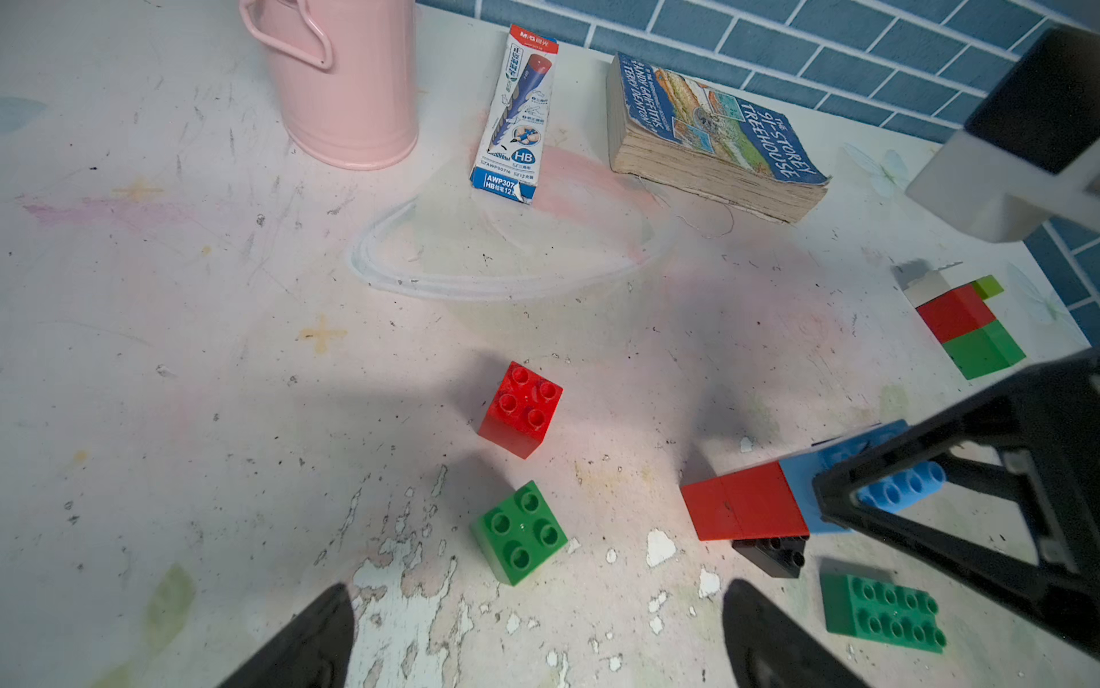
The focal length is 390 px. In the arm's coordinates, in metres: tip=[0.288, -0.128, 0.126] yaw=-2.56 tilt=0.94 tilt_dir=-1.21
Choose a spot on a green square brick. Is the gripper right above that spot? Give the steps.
Green square brick: pixel (519, 531)
Spot straight below the gripper: (471, 573)
Offset right in the picture ≈ 0.016 m
Offset up in the picture ≈ 0.017 m
Picture right, in the arm's axes = (cos(yaw), sin(yaw)) = (cos(-2.56), sin(-2.56)) = (-0.836, -0.549)
Picture up, in the arm's axes = (-sin(yaw), cos(yaw)) = (0.549, -0.836)
Move = offset right · picture right + offset up · picture up = 0.016 · (-0.836, -0.549) + 0.017 · (0.549, -0.836) = (-0.004, -0.023) m
Goal = tip + move = (0.288, -0.128) + (-0.004, -0.023) = (0.284, -0.151) m
Distance to move = √((-0.004)² + (-0.023)²) = 0.023 m
Lined up (within 0.02 m)? 0.023 ≥ 0.02, so no
